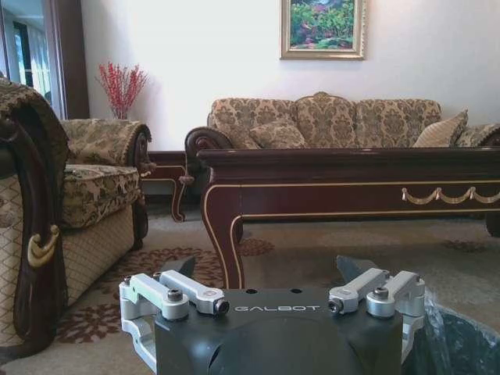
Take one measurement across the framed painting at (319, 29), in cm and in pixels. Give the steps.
Real size ≈ 78.0 cm
Opposite edges: (281, 29), (365, 29)
Size in the image = 365 - 281 = 84 px
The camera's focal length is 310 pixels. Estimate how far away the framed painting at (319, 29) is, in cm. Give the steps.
Distance from the camera = focal length * real size / size in the image = 310 * 78.0 / 84 = 287.9 cm
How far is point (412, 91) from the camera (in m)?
2.96
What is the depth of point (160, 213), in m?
2.48
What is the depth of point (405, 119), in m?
2.65
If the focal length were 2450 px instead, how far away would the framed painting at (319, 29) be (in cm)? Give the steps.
Distance from the camera = focal length * real size / size in the image = 2450 * 78.0 / 84 = 2275.0 cm
